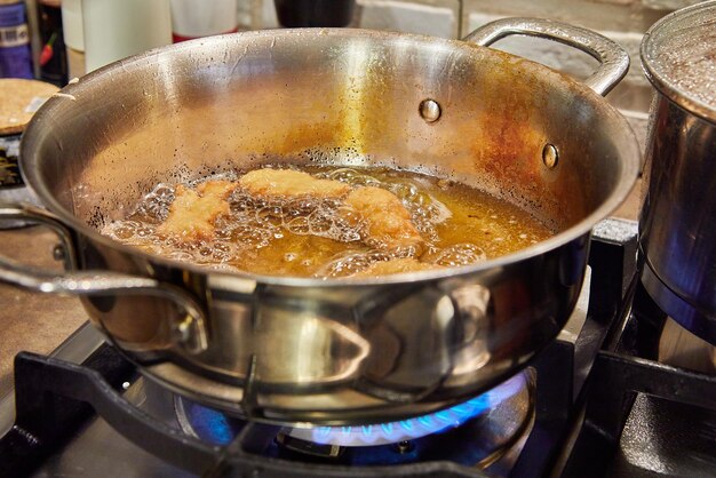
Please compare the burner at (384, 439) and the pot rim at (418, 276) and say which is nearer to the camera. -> pot rim
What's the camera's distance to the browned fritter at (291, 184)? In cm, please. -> 73.1
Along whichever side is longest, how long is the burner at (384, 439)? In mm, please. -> 159
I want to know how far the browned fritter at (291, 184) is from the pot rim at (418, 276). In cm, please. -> 23.6
